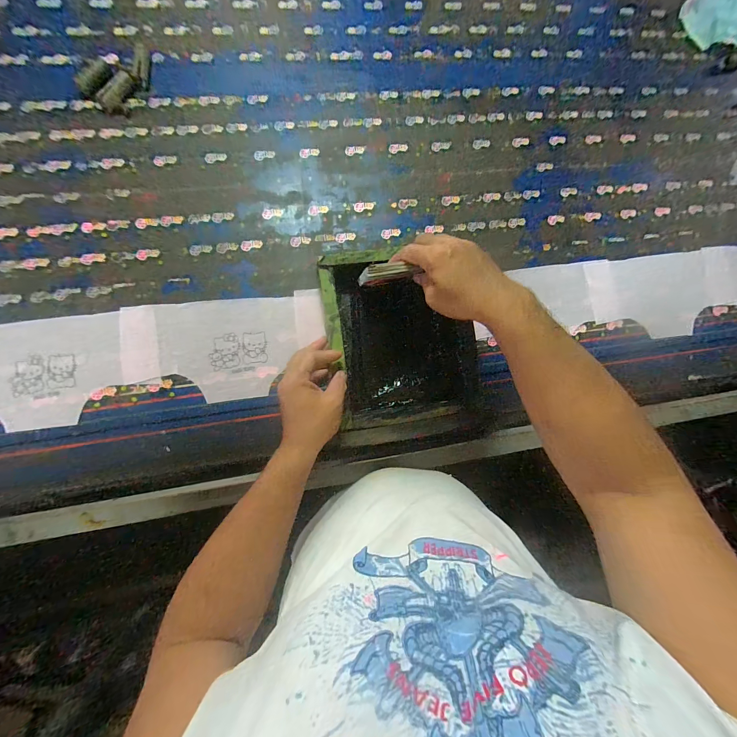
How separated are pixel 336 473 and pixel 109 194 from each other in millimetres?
549

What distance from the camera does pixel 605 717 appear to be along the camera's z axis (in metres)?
0.180

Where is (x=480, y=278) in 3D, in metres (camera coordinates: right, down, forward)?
(0.125, -0.101, 0.359)

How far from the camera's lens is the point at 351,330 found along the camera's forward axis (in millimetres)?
513

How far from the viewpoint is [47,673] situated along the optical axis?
107.4 cm

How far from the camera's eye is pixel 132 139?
51.5 centimetres

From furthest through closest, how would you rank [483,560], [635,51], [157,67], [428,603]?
[635,51]
[157,67]
[483,560]
[428,603]

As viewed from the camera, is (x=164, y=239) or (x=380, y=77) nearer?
(x=164, y=239)

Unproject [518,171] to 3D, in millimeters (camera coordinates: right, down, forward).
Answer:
(274, -360, 585)

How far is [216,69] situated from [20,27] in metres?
0.309

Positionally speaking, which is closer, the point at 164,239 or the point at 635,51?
the point at 164,239

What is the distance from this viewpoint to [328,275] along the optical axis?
47.2 centimetres

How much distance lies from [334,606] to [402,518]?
0.111 m

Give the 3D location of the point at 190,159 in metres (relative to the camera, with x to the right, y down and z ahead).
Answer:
(-0.288, -0.338, 0.518)

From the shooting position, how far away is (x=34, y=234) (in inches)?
18.72

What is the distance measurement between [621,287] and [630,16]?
0.598 m

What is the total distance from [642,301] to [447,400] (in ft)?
1.417

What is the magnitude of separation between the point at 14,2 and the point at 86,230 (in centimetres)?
42.2

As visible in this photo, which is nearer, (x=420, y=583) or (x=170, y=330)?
(x=420, y=583)

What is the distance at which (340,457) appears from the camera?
449 mm

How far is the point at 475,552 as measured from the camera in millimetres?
322

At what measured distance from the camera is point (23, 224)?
0.476 m

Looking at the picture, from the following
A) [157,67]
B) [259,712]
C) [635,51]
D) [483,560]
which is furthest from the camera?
[635,51]
